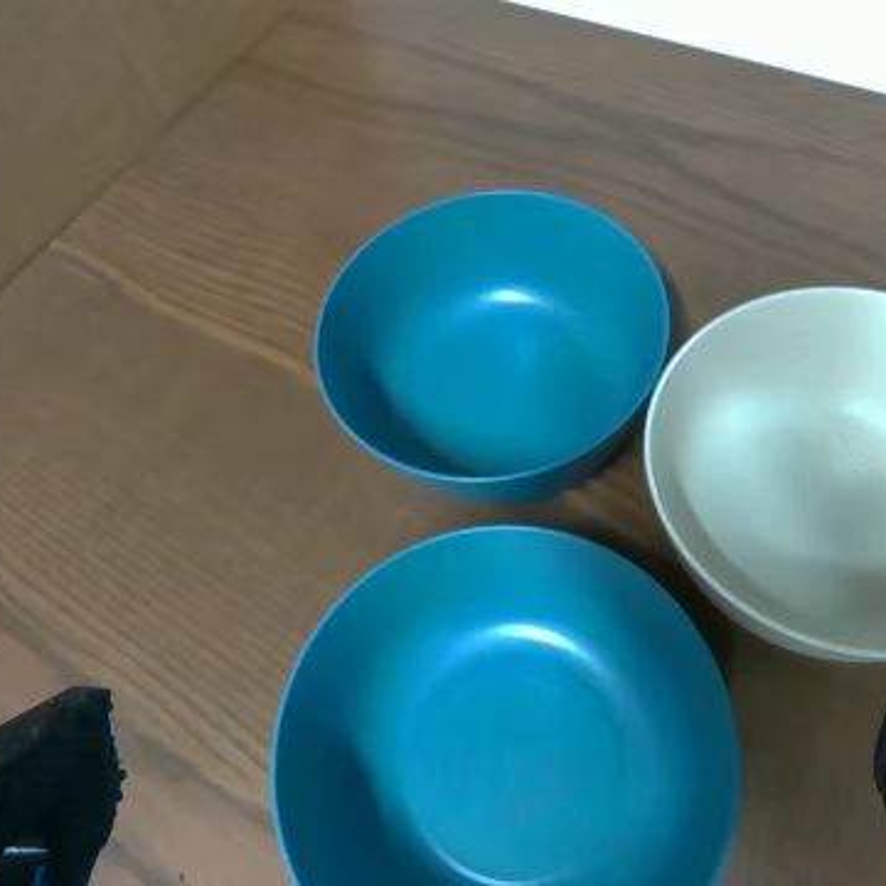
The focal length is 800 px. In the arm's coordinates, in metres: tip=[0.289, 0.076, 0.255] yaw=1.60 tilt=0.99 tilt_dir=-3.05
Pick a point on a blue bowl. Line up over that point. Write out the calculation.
Blue bowl: at (505, 739)
Where the gripper would land: (540, 854)
Error right in the image ~ -0.014 m
Error up in the image ~ 0.043 m
Image right, in the arm's axes = (cos(yaw), sin(yaw)) = (cos(1.60), sin(1.60)) = (-0.029, 1.000)
Image up, in the arm's axes = (-sin(yaw), cos(yaw)) = (-1.000, -0.029)
Move = error right * image right + error up * image up = -0.014 * (-0.029, 1.000) + 0.043 * (-1.000, -0.029) = (-0.043, -0.015) m
New position = tip + move = (0.289, 0.076) + (-0.043, -0.015) = (0.246, 0.061) m
Distance to move = sqrt((-0.043)**2 + (-0.015)**2) = 0.046 m
Lined up to begin with (within 0.02 m)? 0.046 >= 0.02, so no
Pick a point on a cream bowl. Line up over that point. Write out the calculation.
Cream bowl: at (865, 468)
Where the gripper would land: (540, 854)
Error right in the image ~ 0.162 m
Error up in the image ~ 0.166 m
Image right, in the arm's axes = (cos(yaw), sin(yaw)) = (cos(1.60), sin(1.60)) = (-0.029, 1.000)
Image up, in the arm's axes = (-sin(yaw), cos(yaw)) = (-1.000, -0.029)
Move = error right * image right + error up * image up = 0.162 * (-0.029, 1.000) + 0.166 * (-1.000, -0.029) = (-0.171, 0.157) m
New position = tip + move = (0.289, 0.076) + (-0.171, 0.157) = (0.118, 0.233) m
Distance to move = sqrt((-0.171)**2 + 0.157**2) = 0.232 m
Lined up to begin with (within 0.02 m)? 0.232 >= 0.02, so no
